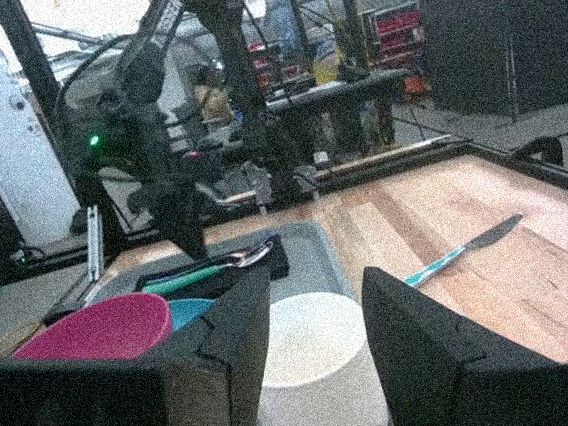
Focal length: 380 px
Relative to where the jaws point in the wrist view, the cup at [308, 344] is 103mm down.
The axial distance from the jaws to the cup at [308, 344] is 97mm.
